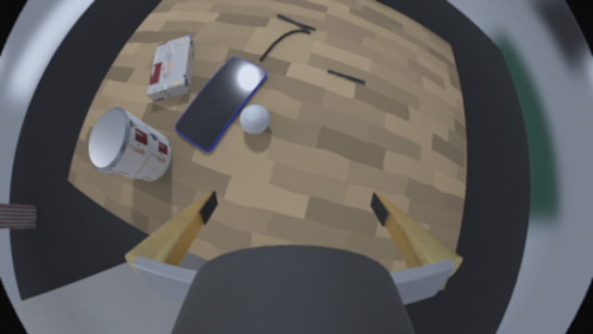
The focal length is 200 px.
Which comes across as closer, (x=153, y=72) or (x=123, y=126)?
(x=123, y=126)

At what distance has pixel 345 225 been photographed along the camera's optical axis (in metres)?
0.27

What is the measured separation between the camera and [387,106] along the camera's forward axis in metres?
0.31

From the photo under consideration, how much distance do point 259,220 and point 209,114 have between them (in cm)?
16.7

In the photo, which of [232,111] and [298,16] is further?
[298,16]

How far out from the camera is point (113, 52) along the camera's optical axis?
3.849 feet

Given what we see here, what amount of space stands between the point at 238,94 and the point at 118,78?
0.29 m

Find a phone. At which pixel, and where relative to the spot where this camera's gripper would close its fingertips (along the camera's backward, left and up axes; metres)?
(220, 103), offset (-0.137, 0.111, 0.115)

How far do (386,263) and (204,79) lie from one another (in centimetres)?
42.0

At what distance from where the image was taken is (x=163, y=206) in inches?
9.40

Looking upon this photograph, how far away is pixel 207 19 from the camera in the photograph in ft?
0.98

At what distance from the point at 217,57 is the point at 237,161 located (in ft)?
0.63

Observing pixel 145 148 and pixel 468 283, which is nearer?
pixel 145 148

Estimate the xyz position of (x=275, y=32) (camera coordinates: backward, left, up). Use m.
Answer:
(-0.308, 0.039, 0.254)

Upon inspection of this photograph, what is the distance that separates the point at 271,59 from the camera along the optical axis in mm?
296

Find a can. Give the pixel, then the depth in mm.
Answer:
(128, 147), 149 mm

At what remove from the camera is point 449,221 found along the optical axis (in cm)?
29.3

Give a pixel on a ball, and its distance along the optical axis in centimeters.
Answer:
[254,119], 23.6 centimeters

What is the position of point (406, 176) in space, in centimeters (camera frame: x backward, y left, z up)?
(-29.3, -18.3, -1.6)

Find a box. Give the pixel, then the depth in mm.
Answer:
[171,69], 245 mm

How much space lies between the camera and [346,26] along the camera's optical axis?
0.33m
